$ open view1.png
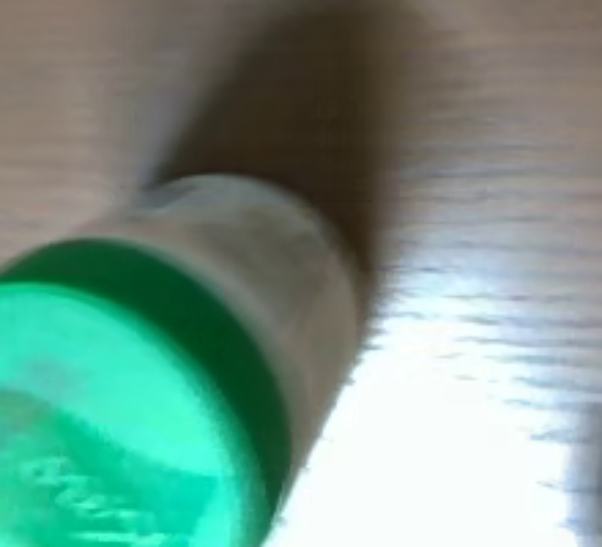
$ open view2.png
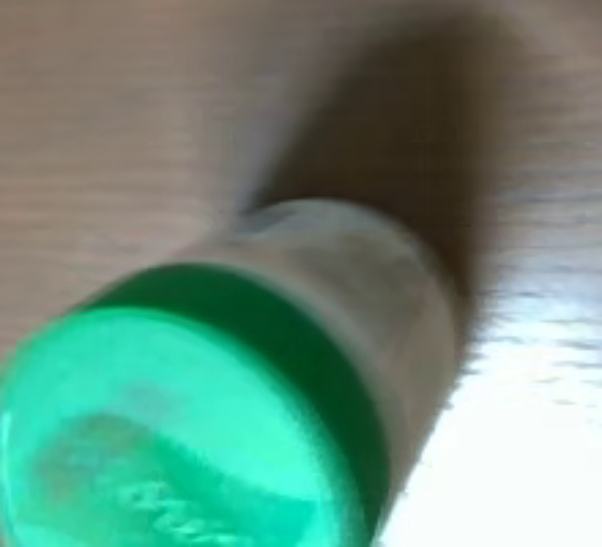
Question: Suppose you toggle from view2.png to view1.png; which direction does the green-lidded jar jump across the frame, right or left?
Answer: left

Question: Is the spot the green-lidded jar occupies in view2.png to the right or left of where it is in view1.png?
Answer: right

